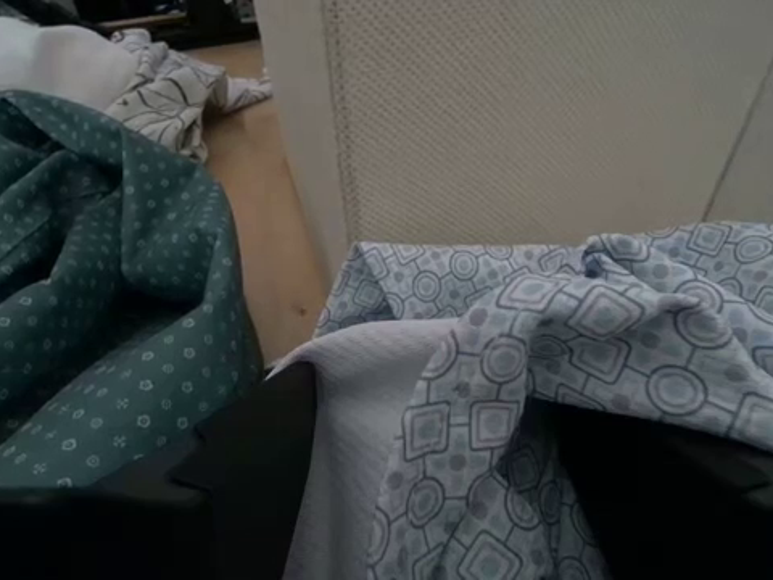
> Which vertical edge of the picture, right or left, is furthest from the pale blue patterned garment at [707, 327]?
Left
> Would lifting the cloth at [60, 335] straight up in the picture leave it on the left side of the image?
Yes
